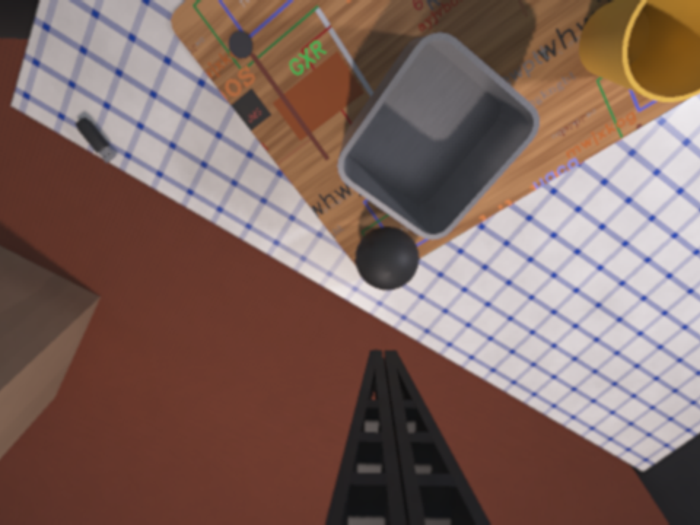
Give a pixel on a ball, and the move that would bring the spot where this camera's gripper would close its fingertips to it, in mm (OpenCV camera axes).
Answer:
(387, 258), offset (26, -31, 288)

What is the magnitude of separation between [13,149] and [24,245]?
1.040 feet

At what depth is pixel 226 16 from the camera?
38.1 cm

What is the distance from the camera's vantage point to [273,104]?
1.353 feet

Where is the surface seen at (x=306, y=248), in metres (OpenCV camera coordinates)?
(-0.049, -0.015, 0.481)

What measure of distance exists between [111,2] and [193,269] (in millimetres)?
1094

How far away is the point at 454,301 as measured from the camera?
0.507 metres

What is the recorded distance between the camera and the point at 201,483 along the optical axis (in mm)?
1861

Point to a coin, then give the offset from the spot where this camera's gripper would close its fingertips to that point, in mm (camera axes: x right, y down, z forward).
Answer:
[241, 44], offset (-109, -225, 265)

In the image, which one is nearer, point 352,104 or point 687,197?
point 352,104

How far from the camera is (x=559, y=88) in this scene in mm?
402

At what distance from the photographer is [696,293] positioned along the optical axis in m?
0.496

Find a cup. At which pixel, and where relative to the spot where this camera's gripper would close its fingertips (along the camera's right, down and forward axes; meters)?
[668, 44], offset (0.252, -0.207, 0.235)

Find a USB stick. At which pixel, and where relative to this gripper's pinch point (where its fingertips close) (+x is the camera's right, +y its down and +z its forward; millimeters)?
(95, 139), offset (-263, -150, 300)

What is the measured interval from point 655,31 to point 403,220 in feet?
0.881

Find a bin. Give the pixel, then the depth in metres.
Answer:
[435, 136], 0.420 metres

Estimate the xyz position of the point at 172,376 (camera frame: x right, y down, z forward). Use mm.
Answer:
(-669, 432, 1602)

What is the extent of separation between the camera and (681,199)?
448 millimetres

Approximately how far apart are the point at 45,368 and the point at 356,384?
1013mm

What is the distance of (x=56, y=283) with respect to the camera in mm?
1387
